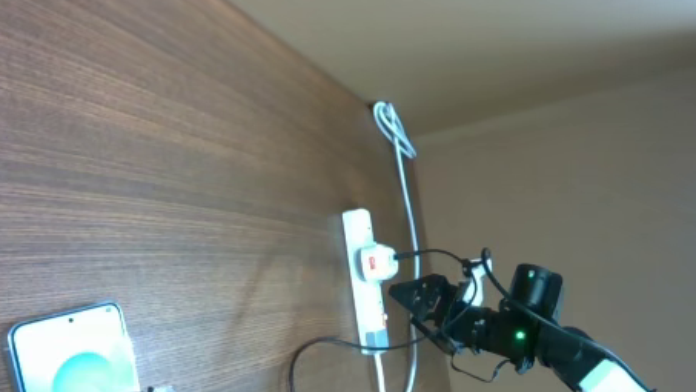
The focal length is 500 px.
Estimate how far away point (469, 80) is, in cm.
84.1
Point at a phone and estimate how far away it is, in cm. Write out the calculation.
Position in the image: (71, 351)
Endpoints: (18, 383), (133, 356)
Apparent size = √((133 − 18)² + (383 − 356)²) = 118 px
Actual size ≈ 6.8 cm
Distance = focal length × actual size / apparent size = 500 × 6.8 / 118 = 28.8 cm
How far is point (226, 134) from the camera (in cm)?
48.6
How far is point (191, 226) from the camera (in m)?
0.418
